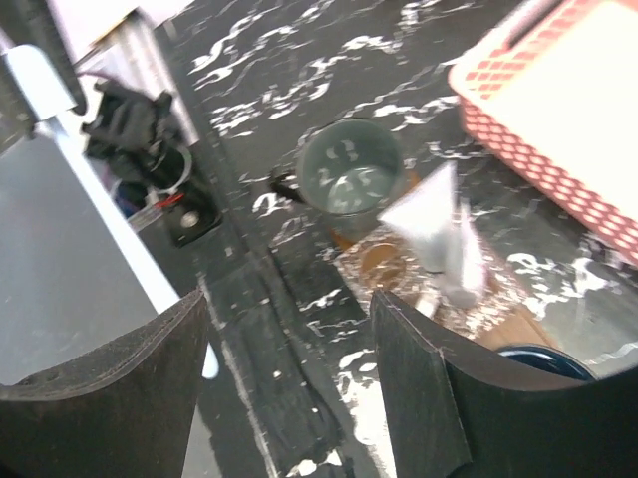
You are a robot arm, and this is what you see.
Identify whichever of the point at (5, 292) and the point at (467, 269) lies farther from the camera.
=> The point at (5, 292).
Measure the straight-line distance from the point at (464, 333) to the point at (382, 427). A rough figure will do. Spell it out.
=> One hundred forty-nine millimetres.
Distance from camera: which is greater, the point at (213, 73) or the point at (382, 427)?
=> The point at (213, 73).
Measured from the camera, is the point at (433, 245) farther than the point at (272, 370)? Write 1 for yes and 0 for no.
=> 0
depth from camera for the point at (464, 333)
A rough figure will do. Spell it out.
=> Two hundred ninety-seven millimetres.
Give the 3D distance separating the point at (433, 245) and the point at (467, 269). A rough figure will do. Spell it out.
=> Forty-eight millimetres.
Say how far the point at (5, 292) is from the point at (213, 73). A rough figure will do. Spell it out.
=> Four hundred twenty-nine millimetres.
